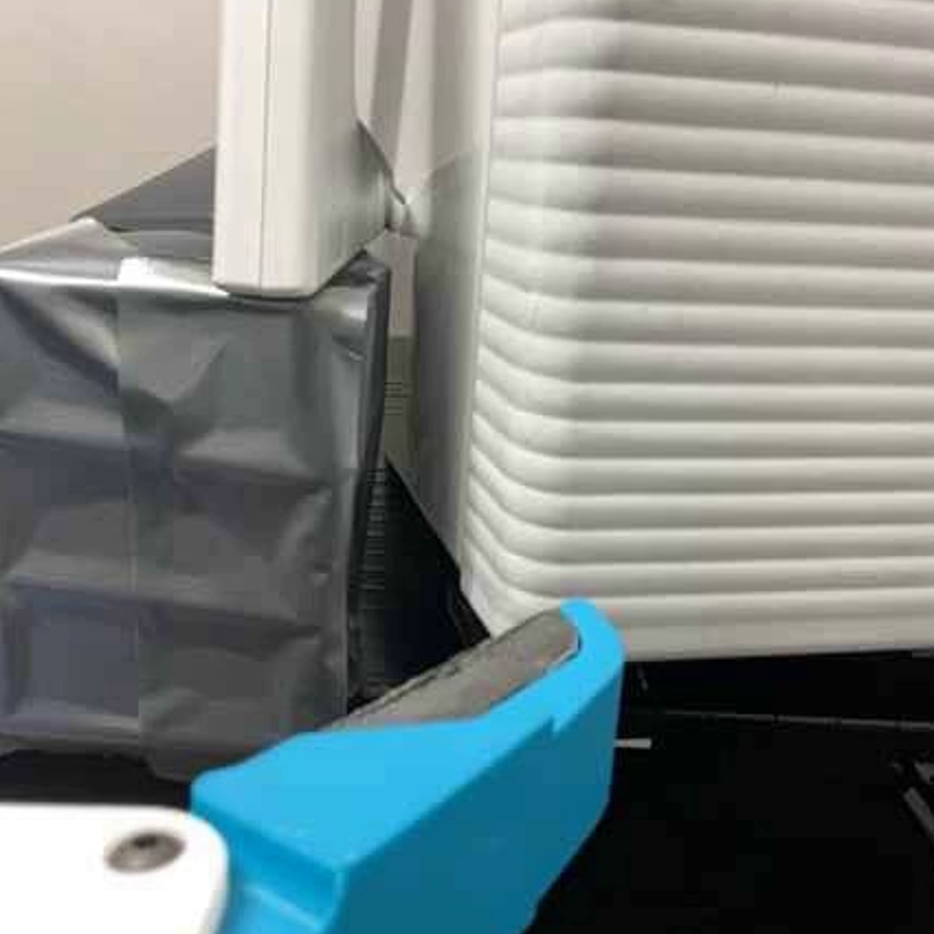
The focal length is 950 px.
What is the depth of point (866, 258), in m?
0.180
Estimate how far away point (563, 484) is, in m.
0.189
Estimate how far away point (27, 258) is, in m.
0.195
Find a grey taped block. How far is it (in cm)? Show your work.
Location: (146, 526)
Opposite edges: (139, 757), (173, 224)
Span in pixels = √((173 − 139)² + (757 − 224)²) = 534 px
True span ≈ 12.8 cm
Depth = focal length × true span / span in pixels = 950 × 12.8 / 534 = 22.8 cm
